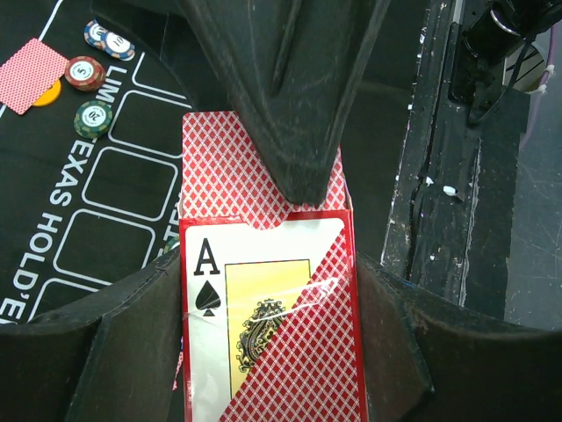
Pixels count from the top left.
How far is point [143, 301] from me, looking through this camera (centimeters)?
Answer:
about 8.8 centimeters
How far is point [68, 230] from me, looking through this camera (centimeters)?
Answer:
about 37.5 centimeters
How far is point [70, 199] from me, looking through this camera (centimeters)?
Answer:
about 38.3 centimeters
